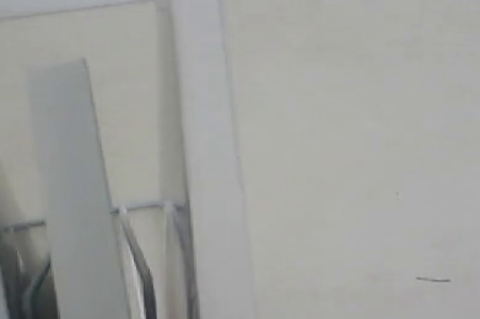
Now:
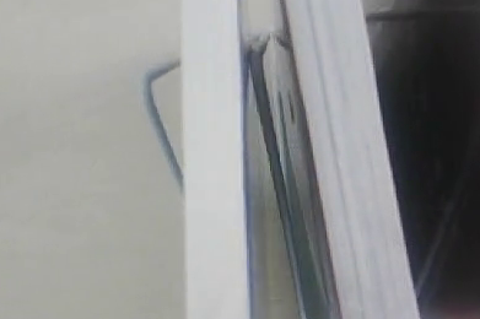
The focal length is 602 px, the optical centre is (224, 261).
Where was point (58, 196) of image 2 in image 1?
out of view
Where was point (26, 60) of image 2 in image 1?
out of view
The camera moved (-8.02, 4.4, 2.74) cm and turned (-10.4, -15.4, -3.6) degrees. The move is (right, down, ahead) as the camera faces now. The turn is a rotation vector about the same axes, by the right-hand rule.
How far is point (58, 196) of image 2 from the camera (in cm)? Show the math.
Match in image 1: out of view, so can't triangulate
Estimated depth ≈ 37.2 cm
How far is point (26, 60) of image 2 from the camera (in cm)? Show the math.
Match in image 1: out of view, so can't triangulate
Estimated depth ≈ 38.4 cm
